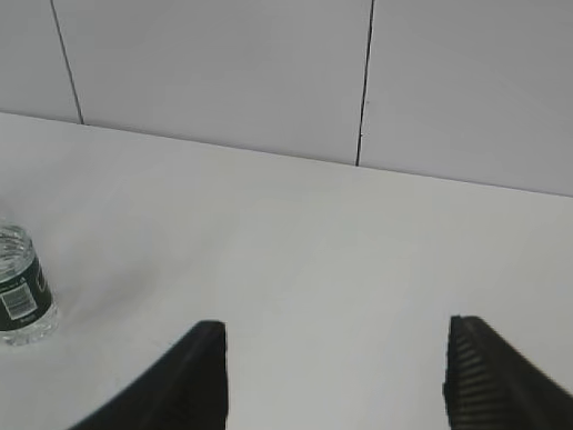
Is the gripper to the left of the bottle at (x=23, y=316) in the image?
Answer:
no
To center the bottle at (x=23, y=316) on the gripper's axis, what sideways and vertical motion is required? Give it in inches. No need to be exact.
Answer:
10 to the left, then 7 down
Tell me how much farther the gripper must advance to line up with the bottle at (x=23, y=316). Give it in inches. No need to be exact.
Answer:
12
